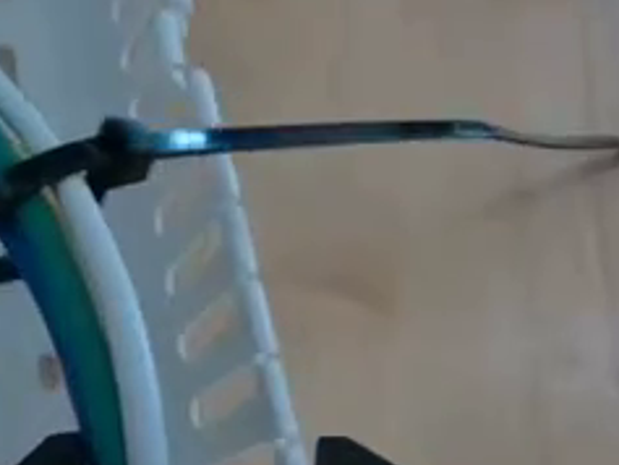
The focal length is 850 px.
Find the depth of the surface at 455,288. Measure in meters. About 0.240 meters.
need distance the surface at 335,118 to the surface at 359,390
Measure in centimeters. About 7.9 centimeters.
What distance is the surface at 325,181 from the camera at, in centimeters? About 23.4 centimeters.
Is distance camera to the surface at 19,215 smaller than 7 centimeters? No.
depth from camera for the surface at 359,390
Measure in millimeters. About 208 millimeters.
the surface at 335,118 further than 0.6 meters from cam No.
